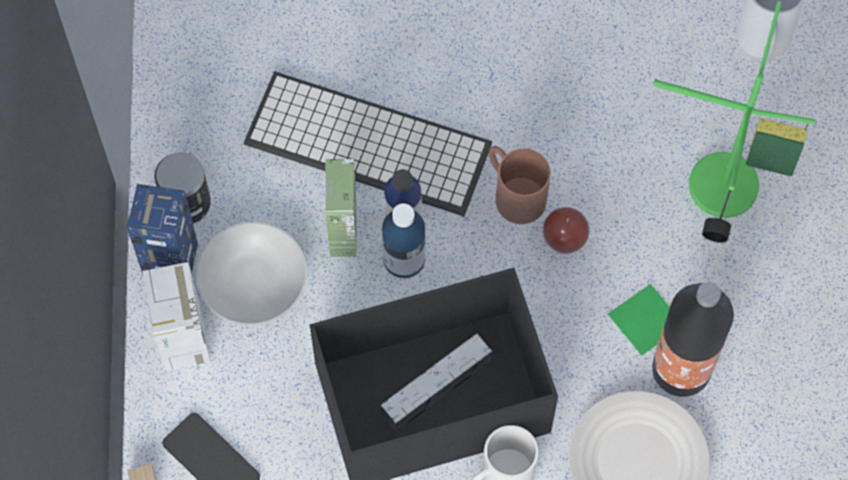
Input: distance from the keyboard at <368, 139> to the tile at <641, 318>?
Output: Around 50 centimeters.
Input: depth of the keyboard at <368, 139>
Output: Depth: 314 centimeters.
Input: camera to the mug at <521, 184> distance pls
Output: That's 312 centimeters.
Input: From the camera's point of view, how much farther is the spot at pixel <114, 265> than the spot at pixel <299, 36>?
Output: Looks like 65 centimeters.
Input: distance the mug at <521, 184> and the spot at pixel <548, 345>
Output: That's roughly 26 centimeters.
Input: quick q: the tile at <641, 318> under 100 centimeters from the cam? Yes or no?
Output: No
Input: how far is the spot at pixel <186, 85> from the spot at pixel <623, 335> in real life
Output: My estimate is 78 centimeters.
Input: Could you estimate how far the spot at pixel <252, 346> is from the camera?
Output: Looks like 303 centimeters.
